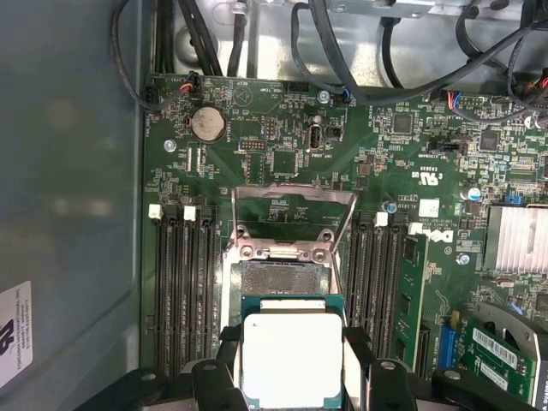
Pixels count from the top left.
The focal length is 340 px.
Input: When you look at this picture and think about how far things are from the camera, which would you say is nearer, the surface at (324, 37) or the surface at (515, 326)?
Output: surface at (324, 37)
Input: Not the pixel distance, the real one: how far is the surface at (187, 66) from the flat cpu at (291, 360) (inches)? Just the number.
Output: 8
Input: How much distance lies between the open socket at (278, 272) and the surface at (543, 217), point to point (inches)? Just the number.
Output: 7
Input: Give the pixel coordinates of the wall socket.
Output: Can't see any wall socket.
